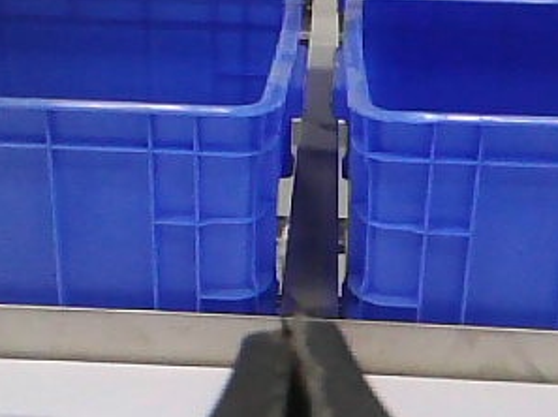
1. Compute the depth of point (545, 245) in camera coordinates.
~58 centimeters.
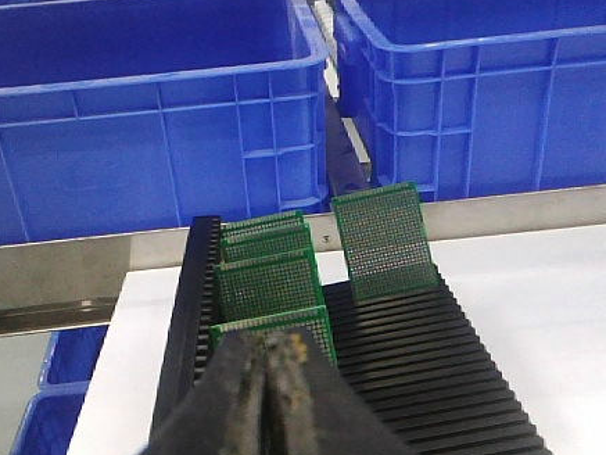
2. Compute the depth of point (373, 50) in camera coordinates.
~59 centimeters.
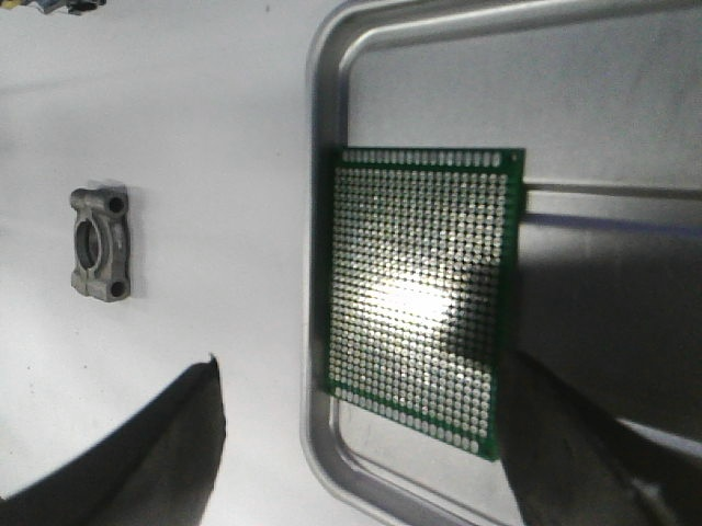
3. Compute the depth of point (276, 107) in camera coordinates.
~18 centimeters.
